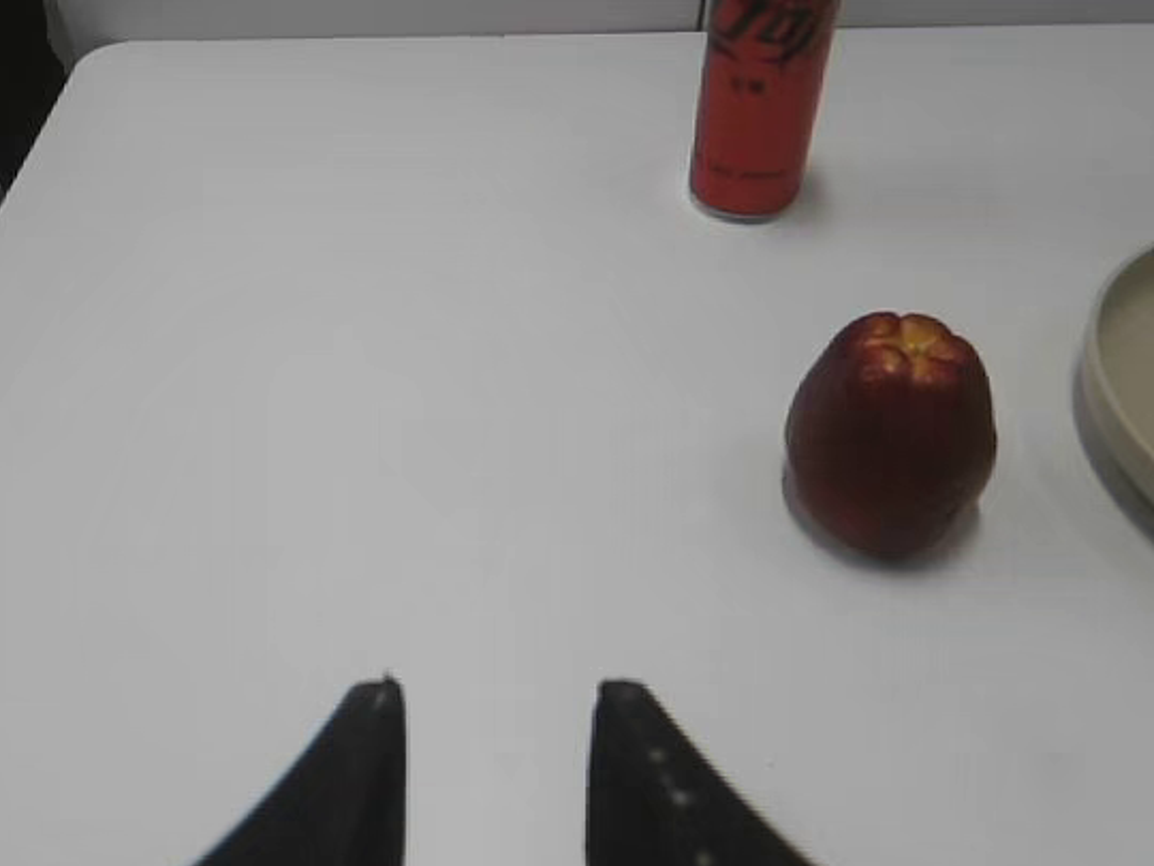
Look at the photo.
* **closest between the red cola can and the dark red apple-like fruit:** dark red apple-like fruit
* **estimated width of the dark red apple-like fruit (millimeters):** 69
